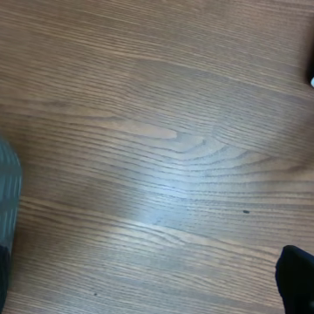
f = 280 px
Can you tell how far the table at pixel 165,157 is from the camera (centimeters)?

around 36.6 centimeters

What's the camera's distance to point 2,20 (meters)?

around 0.345 meters

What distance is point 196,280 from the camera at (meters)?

around 0.359 meters

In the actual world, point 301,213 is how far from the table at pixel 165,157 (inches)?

around 7.9 inches

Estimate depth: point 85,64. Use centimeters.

around 35.8 centimeters

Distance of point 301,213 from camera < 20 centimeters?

no

